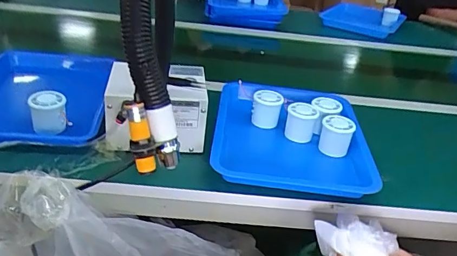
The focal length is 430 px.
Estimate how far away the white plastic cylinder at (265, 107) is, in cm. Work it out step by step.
Endpoints: (267, 89), (267, 129)
Real size ~ 7.6 cm
Size in the image = 129 - 89 = 40 px
Distance = focal length * real size / size in the image = 430 * 7.6 / 40 = 81.7 cm
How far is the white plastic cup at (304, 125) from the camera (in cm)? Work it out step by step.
Endpoints: (301, 102), (301, 143)
Real size ~ 7.6 cm
Size in the image = 143 - 102 = 41 px
Distance = focal length * real size / size in the image = 430 * 7.6 / 41 = 79.7 cm
